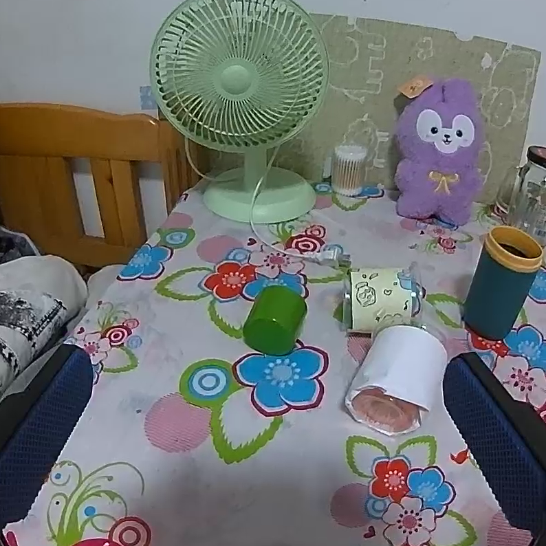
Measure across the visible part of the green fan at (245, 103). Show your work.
Actual size ≈ 20.5 cm
Opposite edges: (158, 103), (320, 103)
Size in pixels = 320 - 158 = 162 px
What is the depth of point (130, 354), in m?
0.39
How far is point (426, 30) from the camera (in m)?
0.58
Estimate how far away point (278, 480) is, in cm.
27.6
